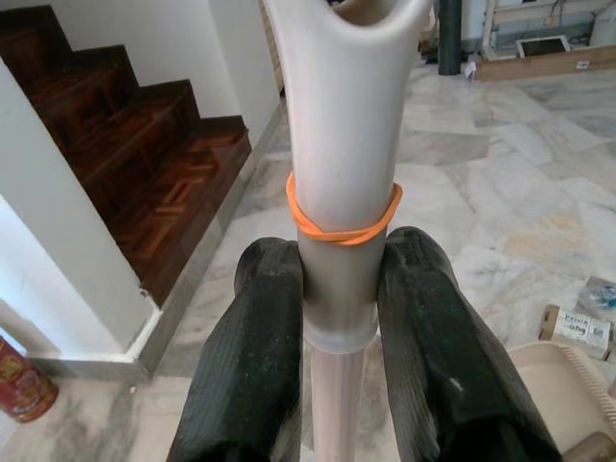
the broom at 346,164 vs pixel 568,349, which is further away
Pixel 568,349.

